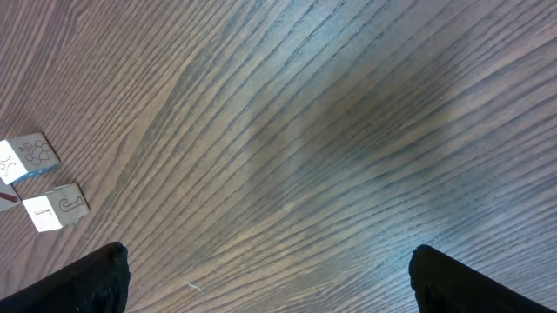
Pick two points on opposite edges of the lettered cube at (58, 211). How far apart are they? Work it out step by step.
Actual size ≈ 3.1 cm
Edges: (50, 191), (64, 226)
Apparent size = √((64 - 50)² + (226 - 191)²) = 38 px
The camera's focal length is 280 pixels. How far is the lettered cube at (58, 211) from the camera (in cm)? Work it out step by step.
Depth = focal length · actual size / apparent size = 280 · 3.1 / 38 = 22.8 cm
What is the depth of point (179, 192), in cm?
22.8
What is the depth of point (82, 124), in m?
0.232
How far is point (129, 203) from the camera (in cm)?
24.5
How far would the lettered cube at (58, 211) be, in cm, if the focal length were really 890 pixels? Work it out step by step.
Depth = focal length · actual size / apparent size = 890 · 3.1 / 38 = 72.6 cm
